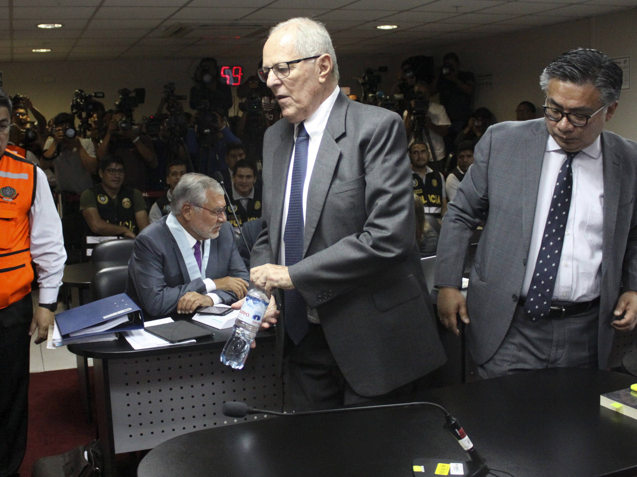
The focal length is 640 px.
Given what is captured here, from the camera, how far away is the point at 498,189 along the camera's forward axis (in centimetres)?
178

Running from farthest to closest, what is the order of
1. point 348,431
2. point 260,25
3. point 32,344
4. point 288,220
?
point 260,25 → point 32,344 → point 288,220 → point 348,431

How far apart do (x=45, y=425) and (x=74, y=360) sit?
108 centimetres

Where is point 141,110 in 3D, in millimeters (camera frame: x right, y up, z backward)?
(-2580, 1867, -9356)

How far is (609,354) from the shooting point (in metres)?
1.83

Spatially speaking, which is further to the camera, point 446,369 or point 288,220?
point 446,369

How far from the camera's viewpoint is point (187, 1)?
5.25 meters

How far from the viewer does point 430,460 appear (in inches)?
46.5

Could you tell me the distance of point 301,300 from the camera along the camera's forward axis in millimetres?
1605

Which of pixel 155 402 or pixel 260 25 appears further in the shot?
pixel 260 25

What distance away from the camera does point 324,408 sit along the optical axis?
164 centimetres

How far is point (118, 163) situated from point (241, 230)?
2.33 meters

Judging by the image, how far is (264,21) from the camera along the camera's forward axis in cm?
636

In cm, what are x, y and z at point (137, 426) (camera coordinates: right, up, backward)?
(-63, -65, -222)

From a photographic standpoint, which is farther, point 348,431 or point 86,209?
point 86,209

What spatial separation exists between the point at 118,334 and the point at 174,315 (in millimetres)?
353

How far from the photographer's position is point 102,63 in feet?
29.2

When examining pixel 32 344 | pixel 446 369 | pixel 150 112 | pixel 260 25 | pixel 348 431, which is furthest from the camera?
pixel 150 112

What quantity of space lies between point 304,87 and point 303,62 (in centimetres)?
6

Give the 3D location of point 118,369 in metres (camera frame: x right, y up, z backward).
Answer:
(-0.68, -0.45, -2.18)

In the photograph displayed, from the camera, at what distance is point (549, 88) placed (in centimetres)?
167

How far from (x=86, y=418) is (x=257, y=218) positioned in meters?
2.36

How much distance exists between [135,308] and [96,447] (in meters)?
0.46
